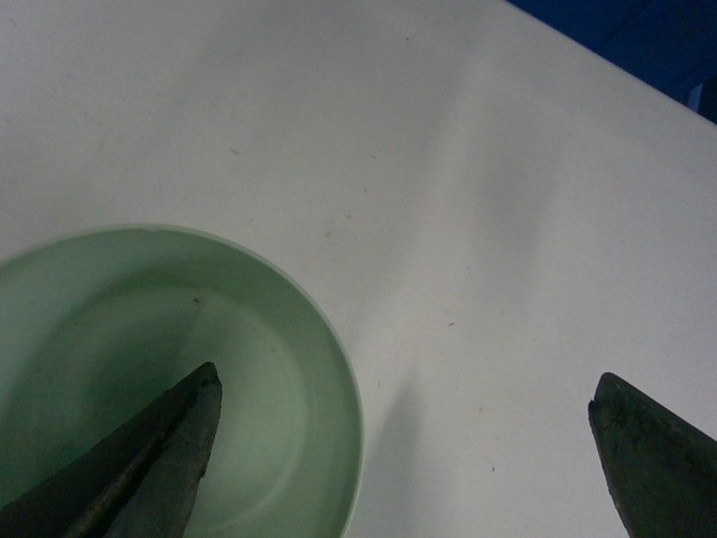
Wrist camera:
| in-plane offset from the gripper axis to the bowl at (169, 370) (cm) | 7.6 to the left / 3.1 down |
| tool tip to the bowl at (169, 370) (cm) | 9.0 |
